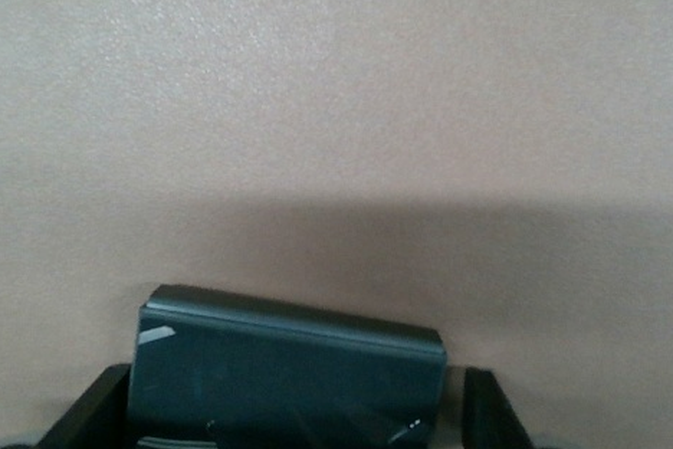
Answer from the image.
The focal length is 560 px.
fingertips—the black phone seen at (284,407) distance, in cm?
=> Around 3.6 cm
